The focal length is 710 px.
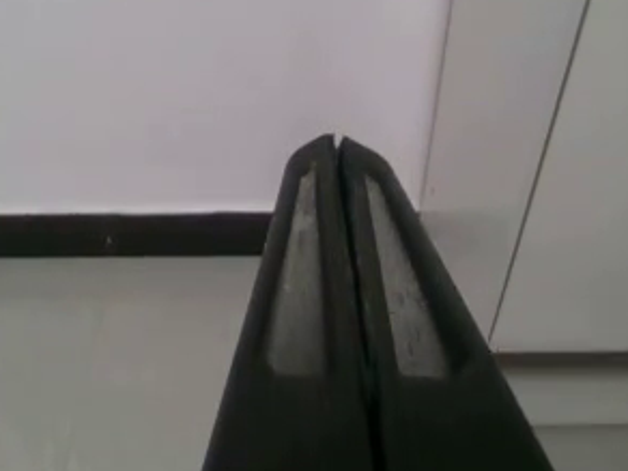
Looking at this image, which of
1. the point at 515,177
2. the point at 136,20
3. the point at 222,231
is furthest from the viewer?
the point at 222,231

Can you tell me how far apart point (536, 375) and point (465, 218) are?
0.185 m

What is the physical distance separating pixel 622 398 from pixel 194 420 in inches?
15.28

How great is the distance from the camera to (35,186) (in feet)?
2.181

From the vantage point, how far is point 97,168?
0.659m

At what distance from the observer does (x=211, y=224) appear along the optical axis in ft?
2.309

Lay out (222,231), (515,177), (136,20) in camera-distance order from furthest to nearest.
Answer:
(222,231)
(136,20)
(515,177)

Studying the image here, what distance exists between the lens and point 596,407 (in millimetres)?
646

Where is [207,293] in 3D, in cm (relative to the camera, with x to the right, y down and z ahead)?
(-11.0, 5.8, 70.5)

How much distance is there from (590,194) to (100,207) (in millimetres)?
459

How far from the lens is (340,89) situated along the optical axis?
0.628 meters

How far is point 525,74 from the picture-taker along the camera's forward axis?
42.0 centimetres

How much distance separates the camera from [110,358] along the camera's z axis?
0.650m

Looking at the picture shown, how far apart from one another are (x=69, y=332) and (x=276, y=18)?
0.356m

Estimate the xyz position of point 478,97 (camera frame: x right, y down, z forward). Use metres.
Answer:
(0.121, -0.103, 0.517)

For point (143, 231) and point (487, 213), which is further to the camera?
point (143, 231)

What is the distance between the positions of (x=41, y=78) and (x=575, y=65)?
442mm

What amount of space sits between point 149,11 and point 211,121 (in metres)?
0.117

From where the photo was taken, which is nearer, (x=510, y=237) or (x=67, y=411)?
(x=510, y=237)

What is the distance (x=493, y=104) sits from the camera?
1.595 ft

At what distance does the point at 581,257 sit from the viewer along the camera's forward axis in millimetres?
485

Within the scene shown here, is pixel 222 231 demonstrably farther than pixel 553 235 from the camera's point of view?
Yes

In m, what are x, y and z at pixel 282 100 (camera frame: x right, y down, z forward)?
(-0.031, -0.124, 0.629)
